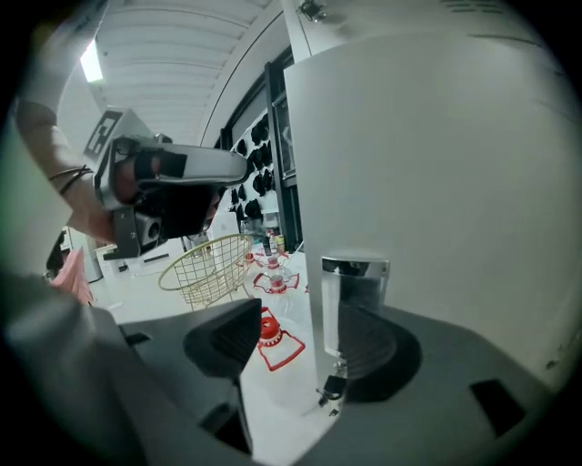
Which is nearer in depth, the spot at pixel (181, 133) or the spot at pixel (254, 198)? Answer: The spot at pixel (254, 198)
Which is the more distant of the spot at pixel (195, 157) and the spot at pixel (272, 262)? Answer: The spot at pixel (272, 262)
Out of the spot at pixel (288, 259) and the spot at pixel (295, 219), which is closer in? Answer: The spot at pixel (288, 259)
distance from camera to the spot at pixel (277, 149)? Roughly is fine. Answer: 121 cm
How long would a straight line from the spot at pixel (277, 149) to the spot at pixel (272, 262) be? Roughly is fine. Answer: 105 cm
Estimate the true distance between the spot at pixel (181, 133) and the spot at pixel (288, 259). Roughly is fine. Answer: 384 cm
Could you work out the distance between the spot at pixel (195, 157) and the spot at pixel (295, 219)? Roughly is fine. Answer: 137 cm
